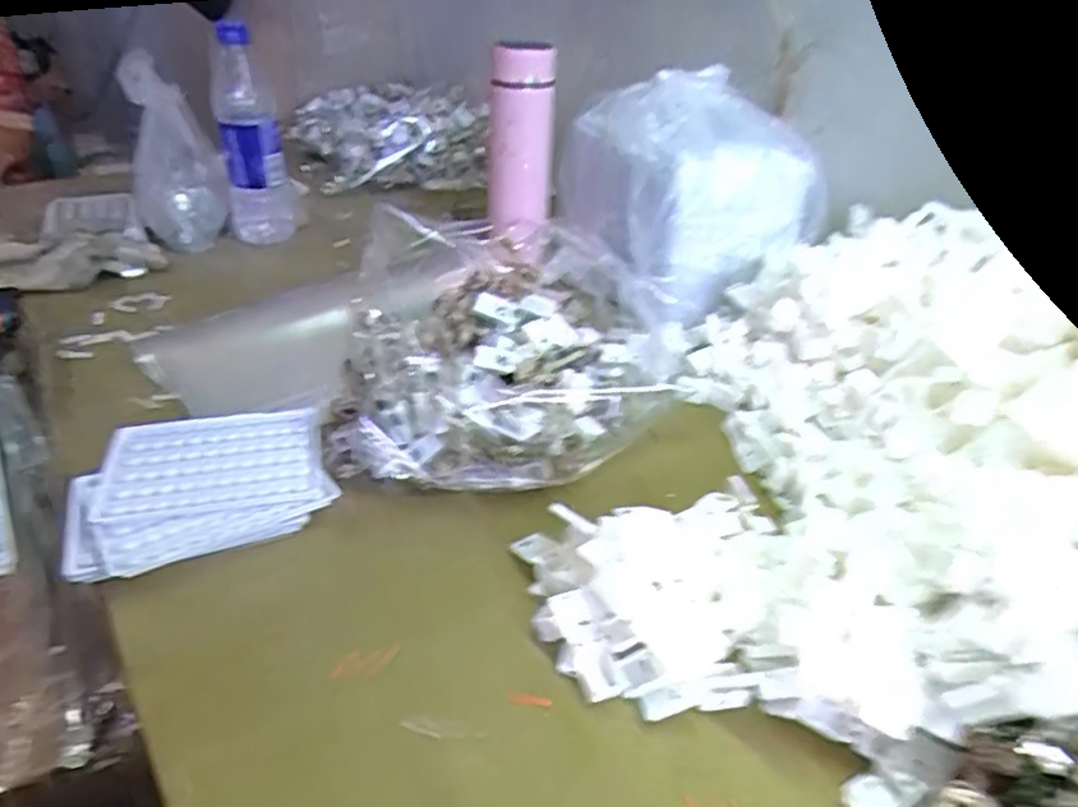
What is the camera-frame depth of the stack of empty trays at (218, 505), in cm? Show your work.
Edges: (62, 565), (341, 490)
Actual size across the view ≈ 18.3 cm
Apparent size = √((341 − 62)² + (565 − 490)²) = 289 px
Focal length ≈ 740 px
Depth = focal length × actual size ÷ apparent size = 740 × 18.3 ÷ 289 = 46.9 cm
